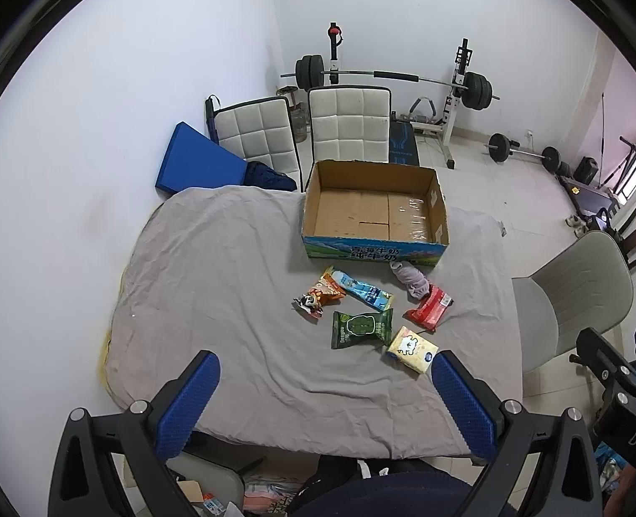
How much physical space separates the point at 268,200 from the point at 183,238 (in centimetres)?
28.9

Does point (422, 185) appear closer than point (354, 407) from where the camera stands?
No

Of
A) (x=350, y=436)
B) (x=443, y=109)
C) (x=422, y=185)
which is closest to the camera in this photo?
(x=350, y=436)

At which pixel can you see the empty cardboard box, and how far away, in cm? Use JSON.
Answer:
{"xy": [374, 247], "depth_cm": 57.2}

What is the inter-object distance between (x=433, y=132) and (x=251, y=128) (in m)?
1.894

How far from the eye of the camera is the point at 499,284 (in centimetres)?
56.0

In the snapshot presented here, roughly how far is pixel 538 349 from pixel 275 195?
3.767 ft

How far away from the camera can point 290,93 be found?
1.843 metres

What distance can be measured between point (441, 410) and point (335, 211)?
1.887 feet

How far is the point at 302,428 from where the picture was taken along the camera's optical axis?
1.445 ft

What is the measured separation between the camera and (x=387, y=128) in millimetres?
1146

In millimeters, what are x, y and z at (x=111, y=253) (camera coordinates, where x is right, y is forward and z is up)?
(-648, 609, 28)

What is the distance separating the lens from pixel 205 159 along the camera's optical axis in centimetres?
97.0

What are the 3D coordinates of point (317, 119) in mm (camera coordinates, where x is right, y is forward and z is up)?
(-5, 1152, 694)

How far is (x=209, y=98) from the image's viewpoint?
980 mm

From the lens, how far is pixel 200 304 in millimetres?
606

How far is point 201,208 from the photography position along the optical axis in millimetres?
773

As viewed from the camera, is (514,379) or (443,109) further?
(443,109)
